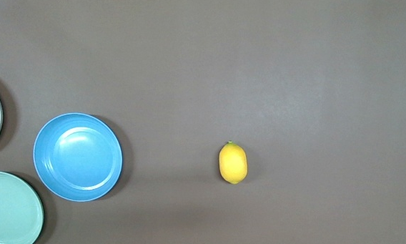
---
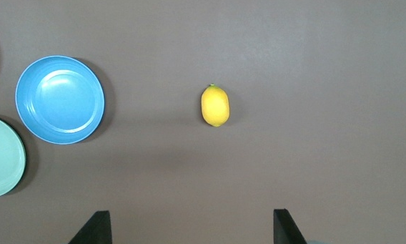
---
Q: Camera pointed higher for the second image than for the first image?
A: No
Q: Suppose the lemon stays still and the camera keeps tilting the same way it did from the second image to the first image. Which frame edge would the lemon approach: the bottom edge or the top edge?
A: The bottom edge
